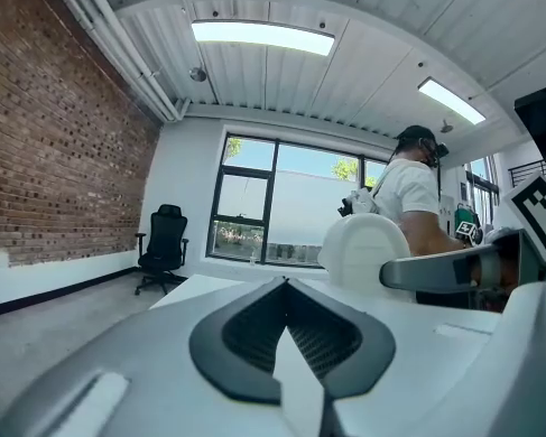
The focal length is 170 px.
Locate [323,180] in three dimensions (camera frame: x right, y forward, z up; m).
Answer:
(0.893, 2.861, 0.659)

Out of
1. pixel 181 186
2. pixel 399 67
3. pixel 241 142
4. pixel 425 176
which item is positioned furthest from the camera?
pixel 241 142

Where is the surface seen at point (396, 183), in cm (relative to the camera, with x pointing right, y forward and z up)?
(45.7, 53.0, 12.2)

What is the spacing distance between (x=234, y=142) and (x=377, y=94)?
2.361 m

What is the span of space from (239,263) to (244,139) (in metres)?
2.105

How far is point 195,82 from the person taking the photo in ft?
6.044

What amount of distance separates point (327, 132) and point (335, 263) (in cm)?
288.3

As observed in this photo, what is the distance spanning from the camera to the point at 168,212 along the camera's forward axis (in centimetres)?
218.2

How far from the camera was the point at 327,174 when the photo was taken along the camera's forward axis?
287.3 centimetres

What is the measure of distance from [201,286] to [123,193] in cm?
217.0

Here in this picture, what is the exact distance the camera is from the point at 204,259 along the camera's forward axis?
2491mm

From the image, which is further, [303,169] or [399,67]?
[303,169]

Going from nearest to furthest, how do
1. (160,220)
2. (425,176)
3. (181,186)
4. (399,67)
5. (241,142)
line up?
(425,176) → (399,67) → (160,220) → (181,186) → (241,142)

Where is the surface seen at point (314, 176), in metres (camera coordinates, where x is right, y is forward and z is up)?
(0.728, 2.850, 0.735)

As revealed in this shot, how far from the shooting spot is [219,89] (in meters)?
1.974

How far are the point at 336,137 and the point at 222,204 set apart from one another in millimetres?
2247

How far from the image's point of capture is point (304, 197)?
282.1cm

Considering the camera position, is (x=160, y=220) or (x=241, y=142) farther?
(x=241, y=142)

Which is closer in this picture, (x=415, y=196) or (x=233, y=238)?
(x=415, y=196)

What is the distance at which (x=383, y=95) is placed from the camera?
161.2cm

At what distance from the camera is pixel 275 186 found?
109.76 inches

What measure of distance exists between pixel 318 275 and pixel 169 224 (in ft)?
7.550

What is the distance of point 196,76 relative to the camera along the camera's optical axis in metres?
1.340
